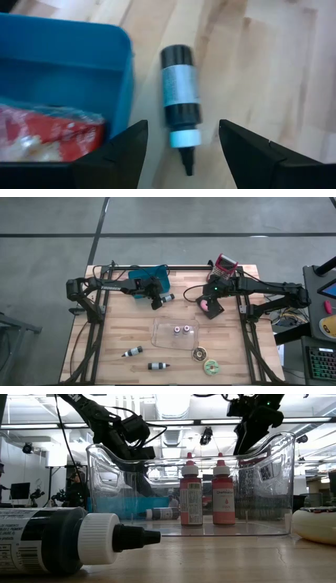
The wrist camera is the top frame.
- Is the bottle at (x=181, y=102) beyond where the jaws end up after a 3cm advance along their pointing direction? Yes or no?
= yes
